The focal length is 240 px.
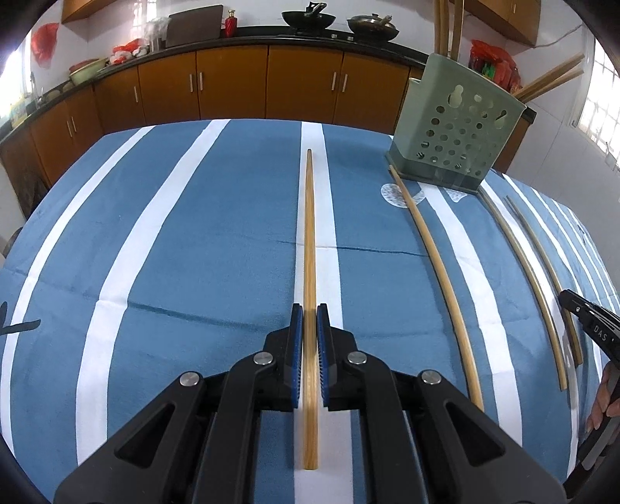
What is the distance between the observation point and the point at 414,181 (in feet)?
0.806

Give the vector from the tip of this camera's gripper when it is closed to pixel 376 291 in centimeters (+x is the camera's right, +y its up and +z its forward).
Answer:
(4.3, 0.9, 1.7)

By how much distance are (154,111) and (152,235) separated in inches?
56.17

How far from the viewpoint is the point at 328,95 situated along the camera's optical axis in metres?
1.097

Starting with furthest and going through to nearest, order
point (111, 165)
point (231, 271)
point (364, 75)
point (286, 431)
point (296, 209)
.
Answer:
point (364, 75)
point (111, 165)
point (296, 209)
point (231, 271)
point (286, 431)

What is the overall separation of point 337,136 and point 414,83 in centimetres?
12.8

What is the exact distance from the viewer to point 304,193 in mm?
202

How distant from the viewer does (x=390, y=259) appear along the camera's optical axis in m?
0.167

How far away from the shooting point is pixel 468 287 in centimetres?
15.7

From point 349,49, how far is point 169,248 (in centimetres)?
129.8

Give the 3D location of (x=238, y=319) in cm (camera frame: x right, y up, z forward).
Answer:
(-3.9, -3.8, 12.6)

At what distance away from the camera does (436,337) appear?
13.0cm

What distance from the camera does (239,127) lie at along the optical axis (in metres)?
0.282

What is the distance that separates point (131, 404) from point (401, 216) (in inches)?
9.47

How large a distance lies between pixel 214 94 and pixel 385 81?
0.937 metres

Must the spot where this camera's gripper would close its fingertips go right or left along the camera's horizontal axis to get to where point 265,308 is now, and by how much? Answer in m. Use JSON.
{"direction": "left", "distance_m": 0.025}

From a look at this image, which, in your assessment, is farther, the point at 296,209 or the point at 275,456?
the point at 296,209

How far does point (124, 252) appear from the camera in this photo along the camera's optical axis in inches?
5.49

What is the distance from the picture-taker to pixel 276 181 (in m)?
0.209

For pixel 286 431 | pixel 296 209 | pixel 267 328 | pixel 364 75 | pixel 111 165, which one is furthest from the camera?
pixel 364 75

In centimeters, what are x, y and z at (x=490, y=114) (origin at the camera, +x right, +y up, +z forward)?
(19.3, 14.6, 16.6)

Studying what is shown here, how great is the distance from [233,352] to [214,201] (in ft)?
0.407

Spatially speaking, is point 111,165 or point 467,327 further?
point 111,165

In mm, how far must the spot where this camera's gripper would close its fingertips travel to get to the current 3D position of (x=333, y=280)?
30

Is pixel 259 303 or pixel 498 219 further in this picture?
pixel 498 219

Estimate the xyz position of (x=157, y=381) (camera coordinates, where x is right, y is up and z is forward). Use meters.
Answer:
(-0.080, -0.068, 0.093)

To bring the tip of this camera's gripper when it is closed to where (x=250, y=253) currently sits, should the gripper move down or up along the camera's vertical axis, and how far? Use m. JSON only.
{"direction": "up", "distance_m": 0.033}
